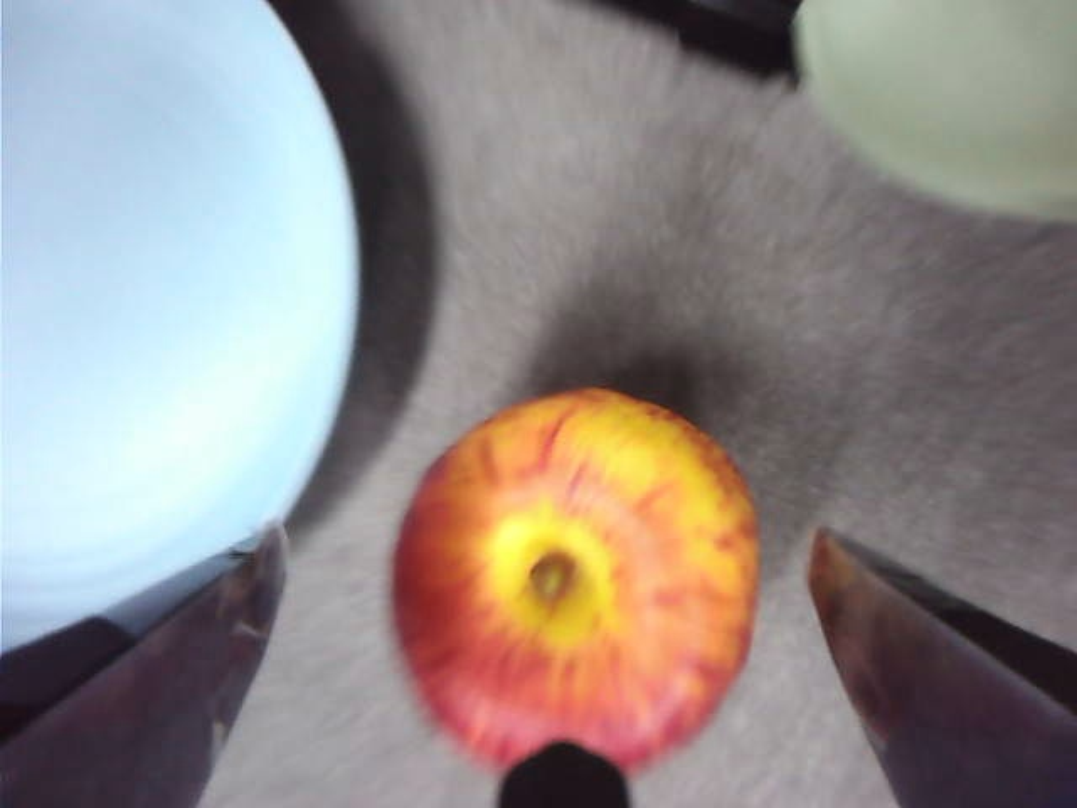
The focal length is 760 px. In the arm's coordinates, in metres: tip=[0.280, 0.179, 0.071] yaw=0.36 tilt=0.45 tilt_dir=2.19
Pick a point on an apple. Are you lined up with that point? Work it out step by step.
Apple: at (576, 578)
Spot straight below the gripper: (551, 548)
Error right in the image: about 0.005 m
Error up in the image: about -0.004 m
Image right, in the arm's axes = (cos(yaw), sin(yaw)) = (cos(0.36), sin(0.36)) = (0.936, 0.352)
Image up, in the arm's axes = (-sin(yaw), cos(yaw)) = (-0.352, 0.936)
Move = error right * image right + error up * image up = 0.005 * (0.936, 0.352) + (-0.004) * (-0.352, 0.936) = (0.006, -0.002) m
Goal = tip + move = (0.280, 0.179) + (0.006, -0.002) = (0.286, 0.177) m
Length of the move = sqrt(0.006^2 + (-0.002)^2) = 0.006 m
Lined up (within 0.02 m)? 0.006 < 0.02, so yes
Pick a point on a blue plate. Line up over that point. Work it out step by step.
Blue plate: at (143, 303)
Spot straight below the gripper: (551, 548)
Error right in the image: about -0.113 m
Error up in the image: about 0.054 m
Image right, in the arm's axes = (cos(yaw), sin(yaw)) = (cos(0.36), sin(0.36)) = (0.936, 0.352)
Image up, in the arm's axes = (-sin(yaw), cos(yaw)) = (-0.352, 0.936)
Move = error right * image right + error up * image up = -0.113 * (0.936, 0.352) + 0.054 * (-0.352, 0.936) = (-0.125, 0.011) m
Goal = tip + move = (0.280, 0.179) + (-0.125, 0.011) = (0.155, 0.190) m
Length of the move = sqrt((-0.125)^2 + 0.011^2) = 0.125 m
Lined up before moving (within 0.02 m)? 0.125 >= 0.02, so no
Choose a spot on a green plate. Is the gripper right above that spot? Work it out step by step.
Green plate: at (943, 93)
Spot straight below the gripper: (551, 548)
Error right in the image: about 0.066 m
Error up in the image: about 0.080 m
Image right, in the arm's axes = (cos(yaw), sin(yaw)) = (cos(0.36), sin(0.36)) = (0.936, 0.352)
Image up, in the arm's axes = (-sin(yaw), cos(yaw)) = (-0.352, 0.936)
Move = error right * image right + error up * image up = 0.066 * (0.936, 0.352) + 0.080 * (-0.352, 0.936) = (0.034, 0.098) m
Goal = tip + move = (0.280, 0.179) + (0.034, 0.098) = (0.314, 0.277) m
Length of the move = sqrt(0.034^2 + 0.098^2) = 0.104 m
Lined up (within 0.02 m)? 0.104 >= 0.02, so no
